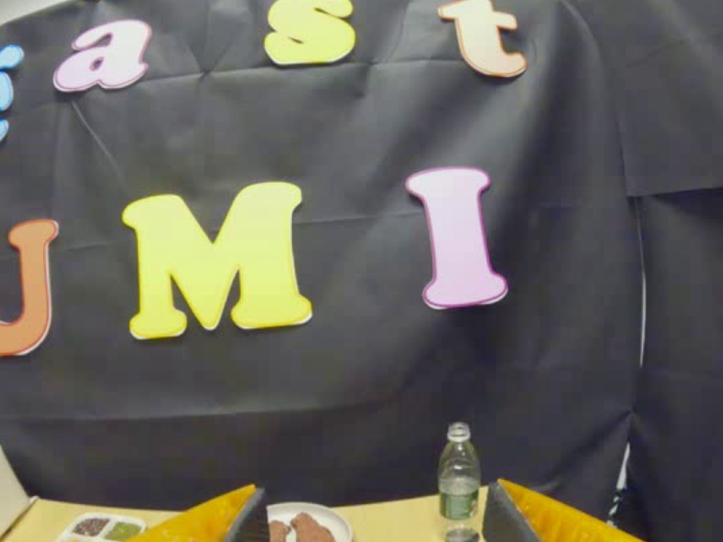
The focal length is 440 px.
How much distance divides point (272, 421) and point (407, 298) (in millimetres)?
366

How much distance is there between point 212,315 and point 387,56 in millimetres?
731

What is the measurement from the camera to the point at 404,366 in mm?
797

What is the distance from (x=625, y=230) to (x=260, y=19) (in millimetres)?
1001

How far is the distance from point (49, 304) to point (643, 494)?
1.423 meters

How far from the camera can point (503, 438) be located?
2.696 ft

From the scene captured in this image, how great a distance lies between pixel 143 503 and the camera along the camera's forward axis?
69.4 centimetres

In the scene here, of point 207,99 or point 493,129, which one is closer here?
point 207,99

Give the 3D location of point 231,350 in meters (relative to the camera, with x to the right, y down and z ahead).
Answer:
(-0.241, 0.162, 0.766)

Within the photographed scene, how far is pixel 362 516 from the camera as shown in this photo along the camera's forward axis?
2.027 feet

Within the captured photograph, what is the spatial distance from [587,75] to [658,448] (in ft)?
3.454

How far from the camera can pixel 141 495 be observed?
2.281 ft

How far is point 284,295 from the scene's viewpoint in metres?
0.793

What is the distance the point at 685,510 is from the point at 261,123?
1.309 meters

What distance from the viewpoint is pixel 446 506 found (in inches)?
20.37

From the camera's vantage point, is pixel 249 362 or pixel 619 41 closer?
pixel 249 362

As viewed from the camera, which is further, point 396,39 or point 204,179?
point 396,39

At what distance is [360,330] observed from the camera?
2.614ft

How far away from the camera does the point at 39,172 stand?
2.345 ft

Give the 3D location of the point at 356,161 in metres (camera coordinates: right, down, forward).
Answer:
(-0.011, -0.247, 0.839)

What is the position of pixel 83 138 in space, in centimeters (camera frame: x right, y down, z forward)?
(-58.1, -34.0, 74.2)
